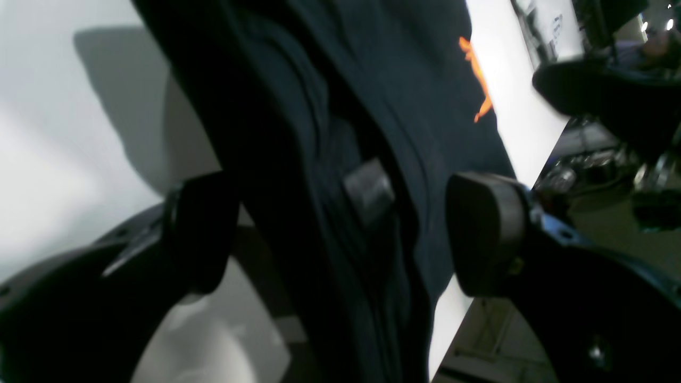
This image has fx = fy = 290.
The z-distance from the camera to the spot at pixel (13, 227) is 0.084 m.
